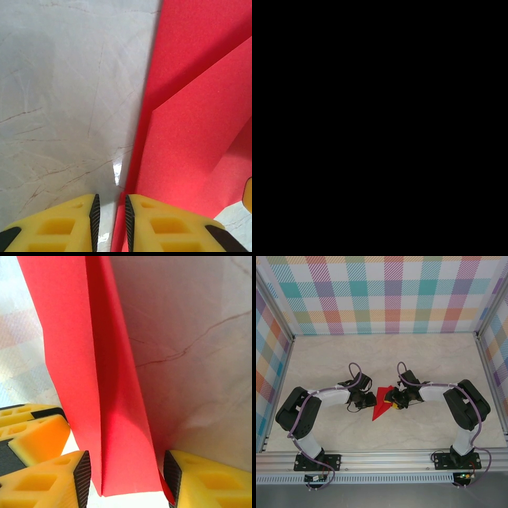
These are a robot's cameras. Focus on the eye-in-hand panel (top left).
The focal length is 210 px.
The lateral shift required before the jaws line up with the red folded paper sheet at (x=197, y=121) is 4.4 cm to the right.
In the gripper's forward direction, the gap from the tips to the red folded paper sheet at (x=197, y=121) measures 2.7 cm.
